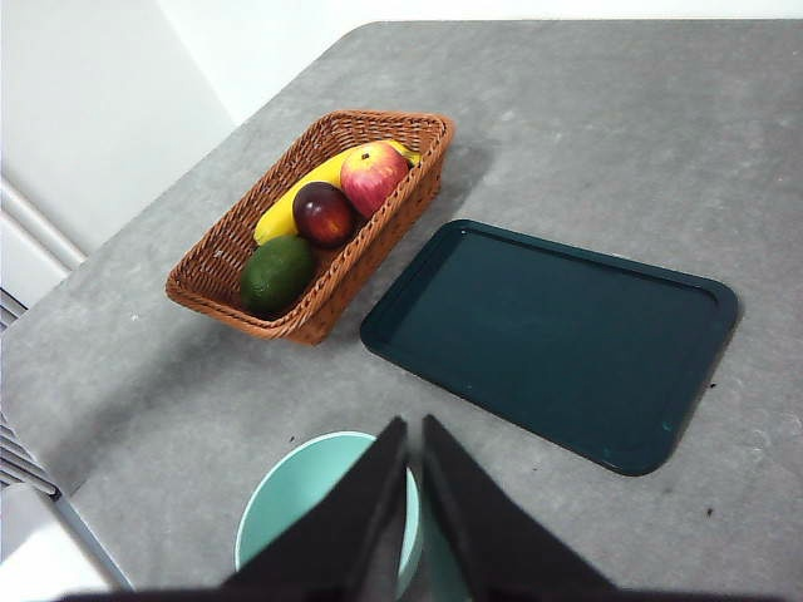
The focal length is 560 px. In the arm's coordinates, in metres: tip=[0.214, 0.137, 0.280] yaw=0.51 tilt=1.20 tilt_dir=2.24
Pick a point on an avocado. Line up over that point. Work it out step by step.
Avocado: pixel (279, 272)
Spot straight below the gripper: below the image
Error right in the image ≈ -0.198 m
Error up in the image ≈ 0.318 m
Image right, in the arm's axes = (cos(yaw), sin(yaw)) = (cos(0.51), sin(0.51)) = (0.873, 0.488)
Image up, in the arm's axes = (-sin(yaw), cos(yaw)) = (-0.488, 0.873)
Move = error right × image right + error up × image up = -0.198 × (0.873, 0.488) + 0.318 × (-0.488, 0.873) = (-0.328, 0.181) m
Target = tip + move = (0.214, 0.137) + (-0.328, 0.181) = (-0.114, 0.318) m
Length of the move = √((-0.328)² + 0.181²) = 0.375 m
Lined up before moving (within 0.02 m)? 0.375 ≥ 0.02, so no
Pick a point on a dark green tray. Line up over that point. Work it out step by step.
Dark green tray: pixel (553, 339)
Spot straight below the gripper: below the image
Error right in the image ≈ 0.024 m
Error up in the image ≈ 0.221 m
Image right, in the arm's axes = (cos(yaw), sin(yaw)) = (cos(0.51), sin(0.51)) = (0.873, 0.488)
Image up, in the arm's axes = (-sin(yaw), cos(yaw)) = (-0.488, 0.873)
Move = error right × image right + error up × image up = 0.024 × (0.873, 0.488) + 0.221 × (-0.488, 0.873) = (-0.087, 0.205) m
Target = tip + move = (0.214, 0.137) + (-0.087, 0.205) = (0.127, 0.342) m
Length of the move = √((-0.087)² + 0.205²) = 0.223 m
Lined up before moving (within 0.02 m)? 0.223 ≥ 0.02, so no
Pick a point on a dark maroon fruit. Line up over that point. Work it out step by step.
Dark maroon fruit: pixel (323, 212)
Spot straight below the gripper: below the image
Error right in the image ≈ -0.157 m
Error up in the image ≈ 0.380 m
Image right, in the arm's axes = (cos(yaw), sin(yaw)) = (cos(0.51), sin(0.51)) = (0.873, 0.488)
Image up, in the arm's axes = (-sin(yaw), cos(yaw)) = (-0.488, 0.873)
Move = error right × image right + error up × image up = -0.157 × (0.873, 0.488) + 0.380 × (-0.488, 0.873) = (-0.323, 0.255) m
Target = tip + move = (0.214, 0.137) + (-0.323, 0.255) = (-0.109, 0.392) m
Length of the move = √((-0.323)² + 0.255²) = 0.412 m
Lined up before moving (within 0.02 m)? 0.412 ≥ 0.02, so no
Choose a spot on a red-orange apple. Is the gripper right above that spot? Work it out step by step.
Red-orange apple: pixel (373, 178)
Spot straight below the gripper: below the image
Error right in the image ≈ -0.102 m
Error up in the image ≈ 0.398 m
Image right, in the arm's axes = (cos(yaw), sin(yaw)) = (cos(0.51), sin(0.51)) = (0.873, 0.488)
Image up, in the arm's axes = (-sin(yaw), cos(yaw)) = (-0.488, 0.873)
Move = error right × image right + error up × image up = -0.102 × (0.873, 0.488) + 0.398 × (-0.488, 0.873) = (-0.283, 0.298) m
Target = tip + move = (0.214, 0.137) + (-0.283, 0.298) = (-0.069, 0.435) m
Length of the move = √((-0.283)² + 0.298²) = 0.411 m
Lined up (within 0.02 m)? 0.411 ≥ 0.02, so no
